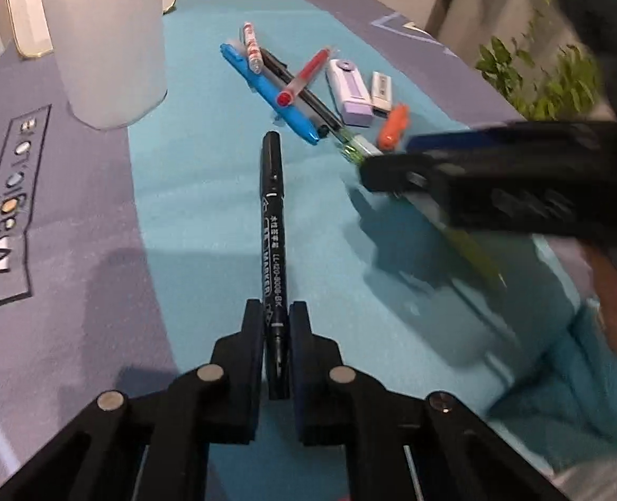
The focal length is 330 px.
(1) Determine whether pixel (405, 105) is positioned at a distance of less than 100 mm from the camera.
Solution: No.
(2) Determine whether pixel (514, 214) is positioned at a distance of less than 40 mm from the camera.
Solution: No.
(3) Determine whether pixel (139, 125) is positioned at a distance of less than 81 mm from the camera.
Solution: No.
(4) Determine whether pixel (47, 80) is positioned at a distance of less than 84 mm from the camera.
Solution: No.
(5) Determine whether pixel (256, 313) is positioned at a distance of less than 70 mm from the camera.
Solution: No.
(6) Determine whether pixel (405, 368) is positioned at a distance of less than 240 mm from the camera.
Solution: Yes.
